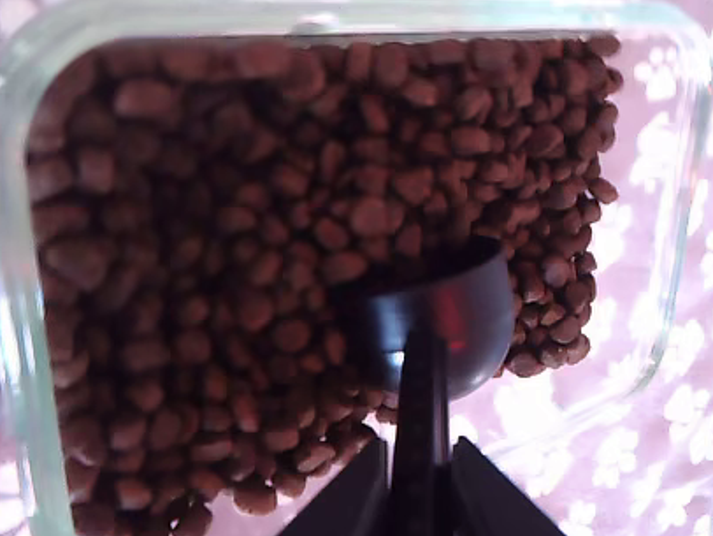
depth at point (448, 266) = 198 mm.
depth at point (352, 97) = 178 mm.
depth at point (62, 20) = 118 mm.
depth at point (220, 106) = 161 mm.
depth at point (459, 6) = 160 mm.
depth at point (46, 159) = 137 mm.
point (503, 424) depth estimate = 310 mm.
